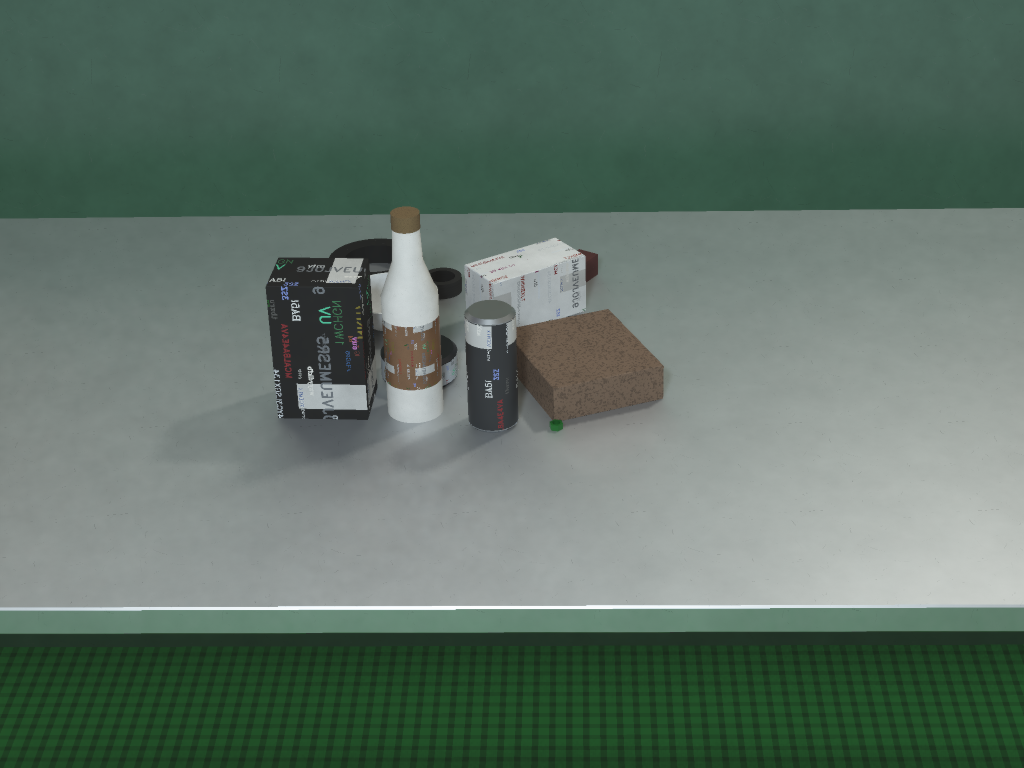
Operator: Using depth, how far is the box seen at [322, 338] from the bottle seen at [411, 326]? Report lengths in m.
Robot: Roughly 0.10 m in a straight line.
Operator: Find the distance between the bottle seen at [411, 326] and the camera. Report lengths in m.
Robot: Depth: 1.97 m.
Operator: What's the camera's distance to the point at [596, 325]? Report lengths in m.
Robot: It's 2.12 m away.
Operator: What's the z-distance of the point at [438, 356] from the camera? Report lengths in m.
Robot: Depth: 2.01 m.
Operator: Range to the box seen at [322, 338]? Report lengths in m.
Robot: It's about 1.99 m away.
Operator: I want to know how far the point at [551, 373] is from the camera. Report lengths in m.
Robot: The point at [551, 373] sits about 2.03 m away.
